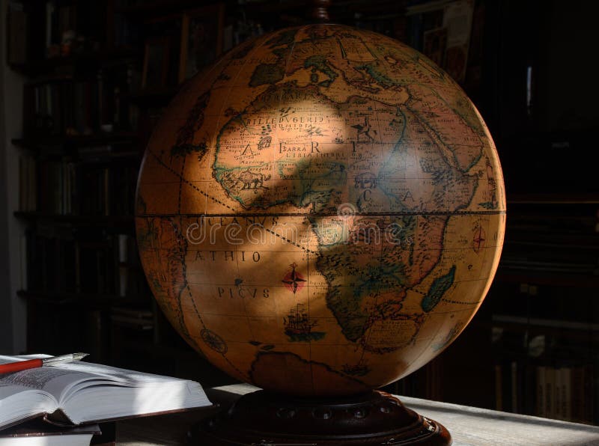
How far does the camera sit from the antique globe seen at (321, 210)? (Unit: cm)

97.6cm.

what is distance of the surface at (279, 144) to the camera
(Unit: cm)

99.2cm.

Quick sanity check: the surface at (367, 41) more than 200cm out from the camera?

No.

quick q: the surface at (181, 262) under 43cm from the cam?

No.

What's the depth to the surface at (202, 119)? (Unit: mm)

1038mm.

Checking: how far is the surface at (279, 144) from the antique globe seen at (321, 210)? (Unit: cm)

7.1cm.

